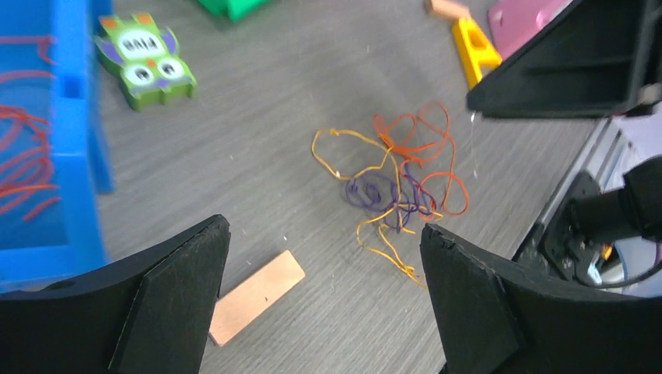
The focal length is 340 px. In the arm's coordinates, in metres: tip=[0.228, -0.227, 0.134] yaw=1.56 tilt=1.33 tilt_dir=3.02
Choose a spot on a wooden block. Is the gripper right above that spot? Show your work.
Wooden block: pixel (268, 284)
Spot straight below the gripper: (262, 272)
Offset right in the picture: about 0.005 m
Offset up in the picture: about -0.009 m
Picture right, in the arm's axes = (cos(yaw), sin(yaw)) = (cos(1.56), sin(1.56)) = (0.011, 1.000)
Picture up, in the arm's axes = (-sin(yaw), cos(yaw)) = (-1.000, 0.011)
Move = offset right * picture right + offset up * picture up = 0.005 * (0.011, 1.000) + (-0.009) * (-1.000, 0.011) = (0.009, 0.005) m
Target = tip + move = (0.228, -0.227) + (0.009, 0.005) = (0.237, -0.222) m
Length of the move = sqrt(0.009^2 + 0.005^2) = 0.010 m
Lined up (within 0.02 m)? 0.010 < 0.02, so yes
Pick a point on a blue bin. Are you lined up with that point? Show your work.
Blue bin: pixel (56, 252)
Spot straight below the gripper: (262, 272)
Offset right in the picture: about -0.109 m
Offset up in the picture: about -0.008 m, after correcting for the viewing angle (in raw pixels, the point is above the landing spot)
Picture right, in the arm's axes = (cos(yaw), sin(yaw)) = (cos(1.56), sin(1.56)) = (0.011, 1.000)
Picture up, in the arm's axes = (-sin(yaw), cos(yaw)) = (-1.000, 0.011)
Move = offset right * picture right + offset up * picture up = -0.109 * (0.011, 1.000) + (-0.008) * (-1.000, 0.011) = (0.007, -0.109) m
Target = tip + move = (0.228, -0.227) + (0.007, -0.109) = (0.235, -0.336) m
Length of the move = sqrt(0.007^2 + (-0.109)^2) = 0.109 m
Lined up (within 0.02 m)? 0.109 >= 0.02, so no
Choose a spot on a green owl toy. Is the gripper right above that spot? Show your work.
Green owl toy: pixel (139, 48)
Spot straight below the gripper: (262, 272)
Offset right in the picture: about -0.111 m
Offset up in the picture: about 0.153 m
Picture right, in the arm's axes = (cos(yaw), sin(yaw)) = (cos(1.56), sin(1.56)) = (0.011, 1.000)
Picture up, in the arm's axes = (-sin(yaw), cos(yaw)) = (-1.000, 0.011)
Move = offset right * picture right + offset up * picture up = -0.111 * (0.011, 1.000) + 0.153 * (-1.000, 0.011) = (-0.154, -0.109) m
Target = tip + move = (0.228, -0.227) + (-0.154, -0.109) = (0.074, -0.336) m
Length of the move = sqrt((-0.154)^2 + (-0.109)^2) = 0.189 m
Lined up (within 0.02 m)? 0.189 >= 0.02, so no
